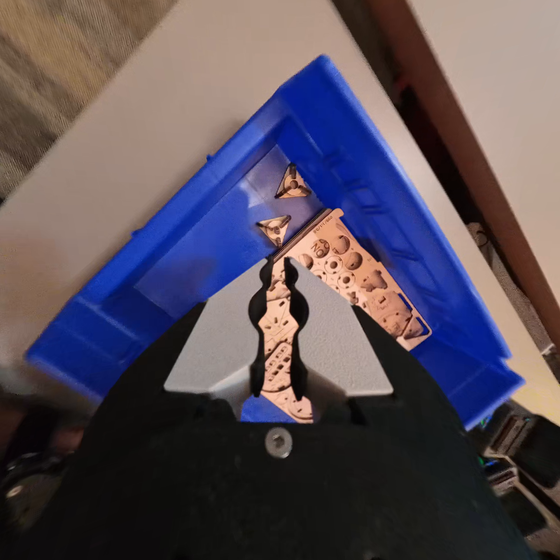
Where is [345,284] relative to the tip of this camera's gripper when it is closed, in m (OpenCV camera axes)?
(0.065, 0.019, 0.079)

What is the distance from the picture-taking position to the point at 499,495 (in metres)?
0.341

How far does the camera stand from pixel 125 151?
0.190 meters

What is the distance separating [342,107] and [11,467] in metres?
0.302

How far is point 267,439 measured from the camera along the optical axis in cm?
5.1

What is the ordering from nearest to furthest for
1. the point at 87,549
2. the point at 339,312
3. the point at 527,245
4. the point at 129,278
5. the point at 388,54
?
the point at 87,549
the point at 339,312
the point at 129,278
the point at 388,54
the point at 527,245

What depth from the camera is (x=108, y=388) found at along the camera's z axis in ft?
0.469

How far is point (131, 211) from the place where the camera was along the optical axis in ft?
0.665

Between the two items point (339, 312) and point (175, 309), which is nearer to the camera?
point (339, 312)

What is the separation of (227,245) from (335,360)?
0.569 feet

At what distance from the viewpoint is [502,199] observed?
0.231m

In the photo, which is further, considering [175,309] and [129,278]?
[175,309]

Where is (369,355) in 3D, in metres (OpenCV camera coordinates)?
(0.028, 0.024, 0.074)

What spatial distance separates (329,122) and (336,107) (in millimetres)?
12

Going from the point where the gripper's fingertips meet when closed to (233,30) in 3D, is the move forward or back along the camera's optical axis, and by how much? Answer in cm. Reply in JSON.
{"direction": "forward", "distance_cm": 2.8}

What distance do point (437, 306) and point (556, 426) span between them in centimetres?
25.8

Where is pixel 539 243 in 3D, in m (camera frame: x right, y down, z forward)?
(0.275, -0.039, 0.249)

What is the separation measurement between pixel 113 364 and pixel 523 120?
1.263 feet

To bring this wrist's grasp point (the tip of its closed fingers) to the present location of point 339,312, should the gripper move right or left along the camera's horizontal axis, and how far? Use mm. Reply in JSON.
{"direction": "right", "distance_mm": 23}

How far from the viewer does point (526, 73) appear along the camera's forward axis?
19.8 centimetres

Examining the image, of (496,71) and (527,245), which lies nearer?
(496,71)

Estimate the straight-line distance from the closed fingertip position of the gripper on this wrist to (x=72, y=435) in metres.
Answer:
0.253

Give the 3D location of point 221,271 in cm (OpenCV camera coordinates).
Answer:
(-5.7, -0.8, 22.7)

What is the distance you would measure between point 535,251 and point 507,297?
0.239 ft

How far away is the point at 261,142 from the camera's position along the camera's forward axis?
6.43 inches

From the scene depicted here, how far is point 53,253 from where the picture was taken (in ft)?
0.660

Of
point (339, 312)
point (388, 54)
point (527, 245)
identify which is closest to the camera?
point (339, 312)
